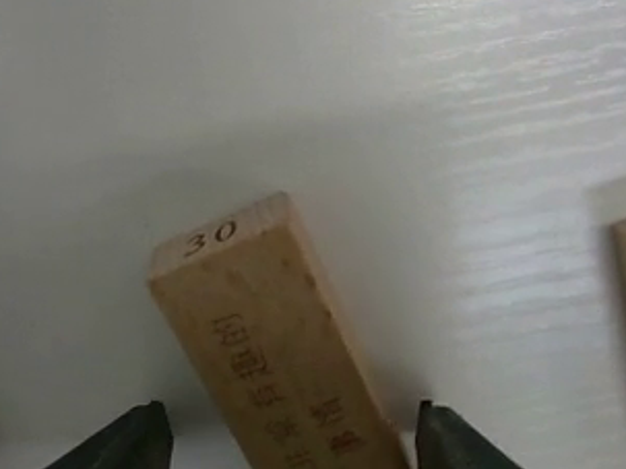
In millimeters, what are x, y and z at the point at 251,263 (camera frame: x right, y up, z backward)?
(-9, -4, -121)

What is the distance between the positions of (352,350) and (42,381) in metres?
0.057

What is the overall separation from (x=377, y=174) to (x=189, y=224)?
3.2 centimetres

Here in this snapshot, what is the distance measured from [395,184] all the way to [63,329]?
0.062 m

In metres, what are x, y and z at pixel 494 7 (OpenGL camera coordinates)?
(0.027, 0.033, -0.123)

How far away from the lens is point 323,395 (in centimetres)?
12.9

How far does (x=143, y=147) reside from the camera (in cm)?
12.9

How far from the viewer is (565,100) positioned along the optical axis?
0.128 meters

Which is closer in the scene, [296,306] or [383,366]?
[296,306]

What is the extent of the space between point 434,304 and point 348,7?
0.169ft

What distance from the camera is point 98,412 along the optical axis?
146 mm

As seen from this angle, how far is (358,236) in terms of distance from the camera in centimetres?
13.5

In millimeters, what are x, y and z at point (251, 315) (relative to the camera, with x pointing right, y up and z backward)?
(-9, -13, -124)

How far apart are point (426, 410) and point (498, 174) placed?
0.134 ft

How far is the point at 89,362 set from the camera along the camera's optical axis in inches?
5.60

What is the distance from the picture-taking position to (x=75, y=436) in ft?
0.485

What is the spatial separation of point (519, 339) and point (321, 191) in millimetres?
45

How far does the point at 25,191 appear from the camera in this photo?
13.1cm

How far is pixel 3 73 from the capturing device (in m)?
0.124
